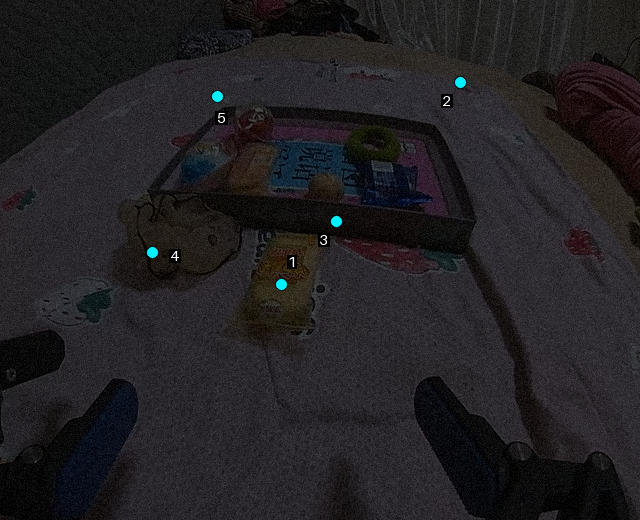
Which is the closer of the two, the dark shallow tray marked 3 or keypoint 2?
the dark shallow tray marked 3

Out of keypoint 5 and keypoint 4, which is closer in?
keypoint 4

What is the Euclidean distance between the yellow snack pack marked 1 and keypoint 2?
roughly 900 mm

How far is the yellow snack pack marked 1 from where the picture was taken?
roughly 204 mm

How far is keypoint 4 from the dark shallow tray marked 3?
roughly 152 mm

